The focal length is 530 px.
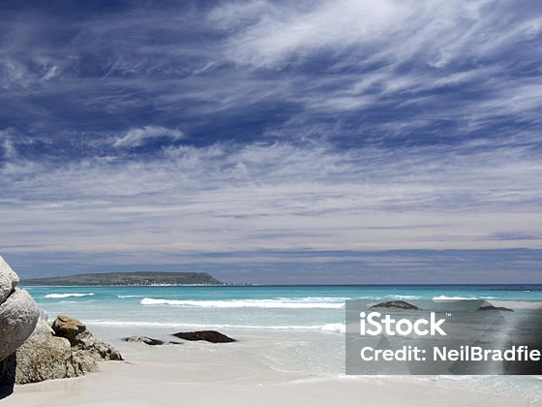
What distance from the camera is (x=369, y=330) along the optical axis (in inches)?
752

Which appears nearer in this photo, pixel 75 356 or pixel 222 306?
pixel 75 356

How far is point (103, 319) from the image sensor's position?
88.1 ft

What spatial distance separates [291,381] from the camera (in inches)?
381

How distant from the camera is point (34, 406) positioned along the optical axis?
22.4ft

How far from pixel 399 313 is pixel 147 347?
497 inches

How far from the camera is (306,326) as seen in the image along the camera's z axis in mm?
22652

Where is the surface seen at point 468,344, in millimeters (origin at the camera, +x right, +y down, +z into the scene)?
(4609, 3292, 12500)

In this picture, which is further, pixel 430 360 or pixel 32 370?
pixel 430 360

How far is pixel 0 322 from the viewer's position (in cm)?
634

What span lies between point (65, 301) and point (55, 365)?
1556 inches

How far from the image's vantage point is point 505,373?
1059cm

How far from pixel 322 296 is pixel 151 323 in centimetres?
4017

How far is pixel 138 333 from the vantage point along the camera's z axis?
1965 centimetres

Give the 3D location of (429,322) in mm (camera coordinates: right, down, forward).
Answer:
(6014, 4527, 20391)

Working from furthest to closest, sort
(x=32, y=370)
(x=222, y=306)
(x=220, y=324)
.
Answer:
(x=222, y=306) → (x=220, y=324) → (x=32, y=370)

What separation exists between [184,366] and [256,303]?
30223 mm

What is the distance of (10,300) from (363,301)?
2626 centimetres

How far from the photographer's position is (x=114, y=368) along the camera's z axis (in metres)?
10.6

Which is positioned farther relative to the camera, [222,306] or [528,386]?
[222,306]

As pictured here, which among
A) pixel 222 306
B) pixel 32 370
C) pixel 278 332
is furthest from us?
pixel 222 306

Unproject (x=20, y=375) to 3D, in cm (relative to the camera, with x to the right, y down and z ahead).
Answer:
(-410, 281, 842)

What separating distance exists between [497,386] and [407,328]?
29.5 ft
